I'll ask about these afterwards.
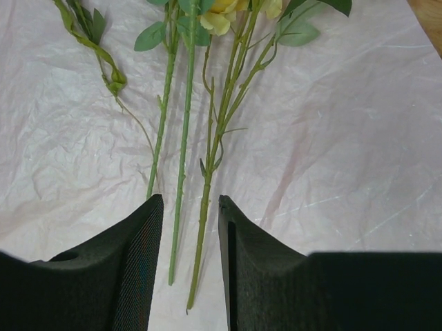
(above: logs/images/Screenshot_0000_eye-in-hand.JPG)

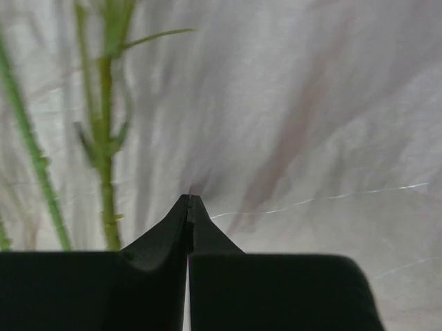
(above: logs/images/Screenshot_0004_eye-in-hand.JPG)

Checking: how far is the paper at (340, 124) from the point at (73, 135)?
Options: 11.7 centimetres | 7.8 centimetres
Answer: 11.7 centimetres
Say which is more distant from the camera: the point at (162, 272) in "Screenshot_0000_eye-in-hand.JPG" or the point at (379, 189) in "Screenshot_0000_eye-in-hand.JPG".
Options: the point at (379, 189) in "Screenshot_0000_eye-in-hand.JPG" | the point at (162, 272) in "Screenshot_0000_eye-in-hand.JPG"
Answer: the point at (162, 272) in "Screenshot_0000_eye-in-hand.JPG"
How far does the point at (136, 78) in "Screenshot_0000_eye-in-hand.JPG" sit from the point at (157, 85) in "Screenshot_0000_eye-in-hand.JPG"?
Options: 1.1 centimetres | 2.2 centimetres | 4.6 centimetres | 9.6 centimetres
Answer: 2.2 centimetres
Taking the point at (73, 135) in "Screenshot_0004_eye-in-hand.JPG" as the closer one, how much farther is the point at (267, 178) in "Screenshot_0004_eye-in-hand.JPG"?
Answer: 2.3 centimetres
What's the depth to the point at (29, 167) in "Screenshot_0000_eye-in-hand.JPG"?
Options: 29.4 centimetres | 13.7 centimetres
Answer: 29.4 centimetres
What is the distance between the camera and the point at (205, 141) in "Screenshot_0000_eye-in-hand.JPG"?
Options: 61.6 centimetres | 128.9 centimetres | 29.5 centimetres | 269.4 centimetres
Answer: 29.5 centimetres
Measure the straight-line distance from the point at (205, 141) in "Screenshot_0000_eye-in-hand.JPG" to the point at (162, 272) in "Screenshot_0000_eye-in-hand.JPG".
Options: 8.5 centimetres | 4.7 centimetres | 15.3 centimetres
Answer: 15.3 centimetres
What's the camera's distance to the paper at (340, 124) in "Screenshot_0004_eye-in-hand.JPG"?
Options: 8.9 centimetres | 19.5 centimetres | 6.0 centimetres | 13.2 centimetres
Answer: 13.2 centimetres
